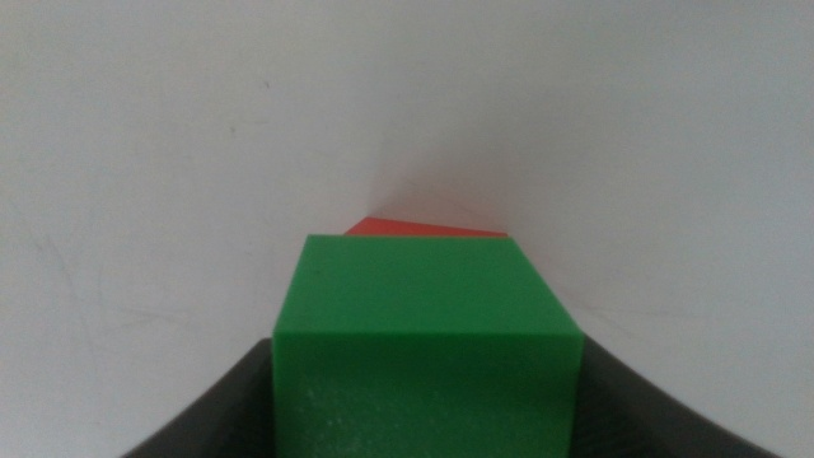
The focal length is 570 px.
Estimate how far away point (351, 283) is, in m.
0.123
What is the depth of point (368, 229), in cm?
19.4
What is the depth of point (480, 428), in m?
0.101
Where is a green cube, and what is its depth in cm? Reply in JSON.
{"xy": [427, 336], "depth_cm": 9.7}
